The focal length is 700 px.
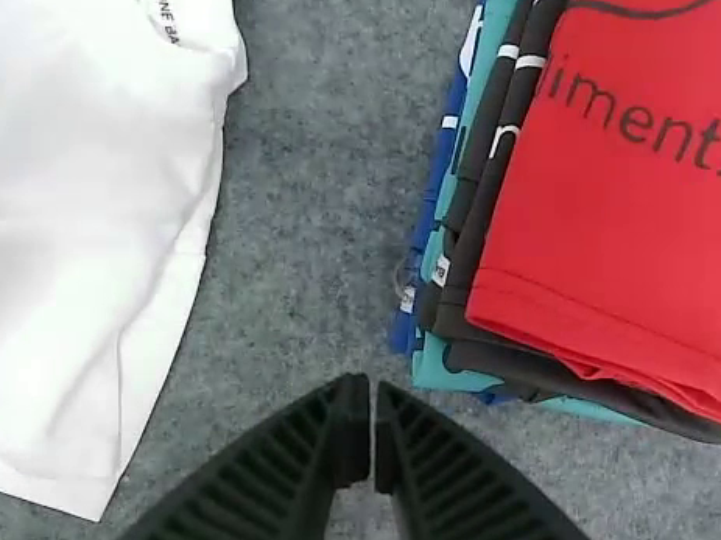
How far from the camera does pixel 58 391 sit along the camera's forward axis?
261 mm

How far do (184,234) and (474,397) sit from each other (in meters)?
0.132

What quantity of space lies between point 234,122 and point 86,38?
56 mm

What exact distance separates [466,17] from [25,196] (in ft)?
0.587

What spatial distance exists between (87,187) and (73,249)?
2.2cm

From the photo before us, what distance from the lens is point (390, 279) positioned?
285 millimetres

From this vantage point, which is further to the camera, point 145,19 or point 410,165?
point 410,165

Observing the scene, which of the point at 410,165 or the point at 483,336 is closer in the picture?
the point at 483,336

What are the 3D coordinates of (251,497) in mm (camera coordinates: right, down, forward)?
(-15, 32, 99)

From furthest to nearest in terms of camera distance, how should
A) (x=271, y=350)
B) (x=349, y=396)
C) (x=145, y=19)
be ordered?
(x=271, y=350), (x=145, y=19), (x=349, y=396)

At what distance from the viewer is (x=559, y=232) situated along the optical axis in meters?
0.223

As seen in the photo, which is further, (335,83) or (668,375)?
(335,83)

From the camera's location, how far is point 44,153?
0.822ft

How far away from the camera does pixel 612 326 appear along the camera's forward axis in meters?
0.219

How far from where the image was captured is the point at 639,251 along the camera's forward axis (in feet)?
0.742

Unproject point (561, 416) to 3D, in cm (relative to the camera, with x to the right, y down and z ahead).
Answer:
(8.7, 6.4, 29.8)

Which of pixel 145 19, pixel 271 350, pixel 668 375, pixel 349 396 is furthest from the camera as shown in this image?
pixel 271 350

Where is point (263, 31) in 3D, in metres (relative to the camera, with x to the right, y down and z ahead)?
(-0.037, -0.091, 0.275)

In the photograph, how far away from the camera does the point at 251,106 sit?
0.904 ft

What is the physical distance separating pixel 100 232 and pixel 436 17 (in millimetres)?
153

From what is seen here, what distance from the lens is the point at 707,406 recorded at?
0.743 ft

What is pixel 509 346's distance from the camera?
0.765 ft

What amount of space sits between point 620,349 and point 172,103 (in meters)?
0.173
